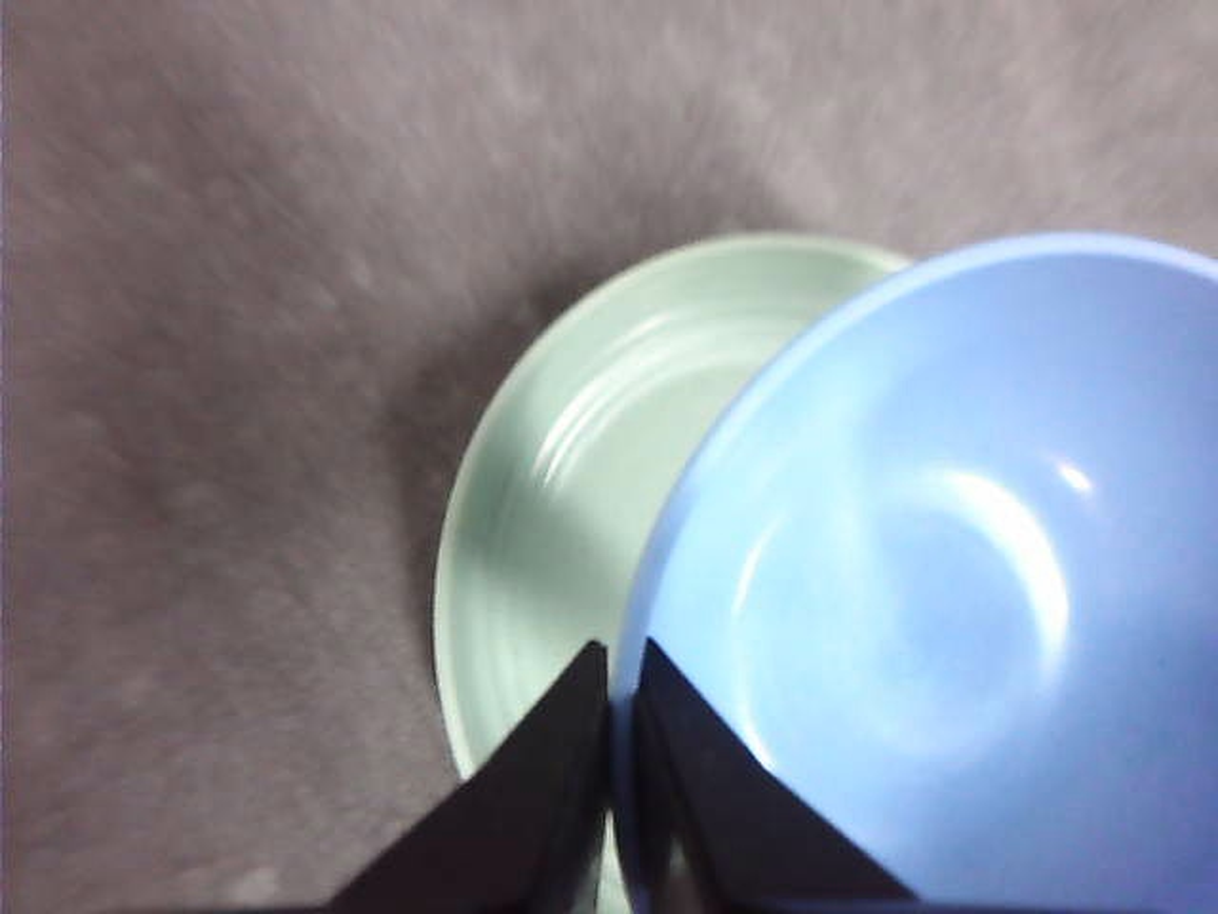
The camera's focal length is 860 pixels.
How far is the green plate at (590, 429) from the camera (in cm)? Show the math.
Physical size ~ 14.8 cm
Edge pixels: (439, 682), (768, 235)
Size in pixels = sqrt((768 - 439)**2 + (682 - 235)**2) = 555 px
Distance = focal length * physical size / size in pixels = 860 * 14.8 / 555 = 22.9 cm
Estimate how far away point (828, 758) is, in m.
0.16
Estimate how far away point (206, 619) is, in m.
0.21
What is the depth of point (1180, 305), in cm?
13.3
